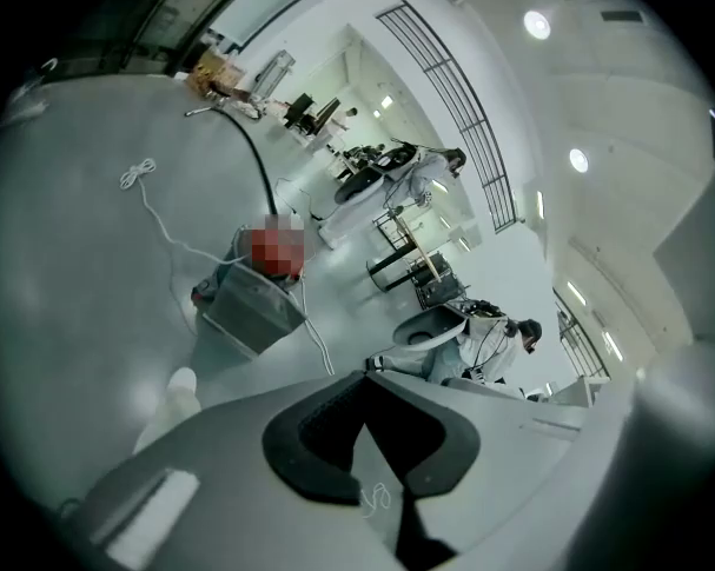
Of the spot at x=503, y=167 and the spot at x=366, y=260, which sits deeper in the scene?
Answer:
the spot at x=503, y=167
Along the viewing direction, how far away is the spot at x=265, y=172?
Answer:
1.46 m
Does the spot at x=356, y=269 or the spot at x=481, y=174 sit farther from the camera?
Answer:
the spot at x=481, y=174
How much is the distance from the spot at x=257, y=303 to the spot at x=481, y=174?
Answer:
5.45 m
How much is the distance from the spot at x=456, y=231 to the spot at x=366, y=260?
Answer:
3.08 m
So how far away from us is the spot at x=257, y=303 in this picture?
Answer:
0.52 m
